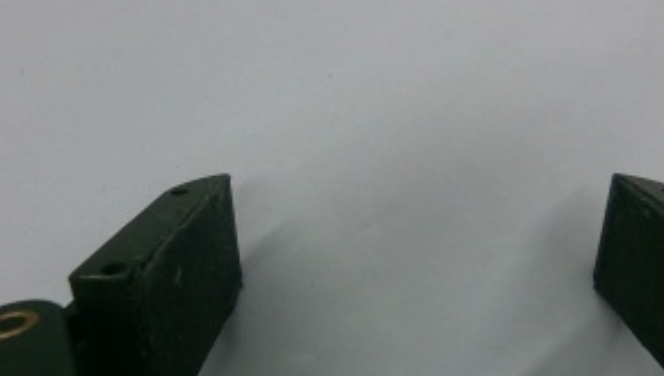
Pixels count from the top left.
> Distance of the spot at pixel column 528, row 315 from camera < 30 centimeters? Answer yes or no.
Yes.
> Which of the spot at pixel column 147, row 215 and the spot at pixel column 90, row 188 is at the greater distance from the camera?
spot at pixel column 90, row 188
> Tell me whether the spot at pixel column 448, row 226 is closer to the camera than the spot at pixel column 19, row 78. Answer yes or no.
Yes.
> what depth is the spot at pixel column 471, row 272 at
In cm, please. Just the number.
11.4
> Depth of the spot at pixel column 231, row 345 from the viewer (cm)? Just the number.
11.0
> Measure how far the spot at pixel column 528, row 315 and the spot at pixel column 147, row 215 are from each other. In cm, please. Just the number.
8.3
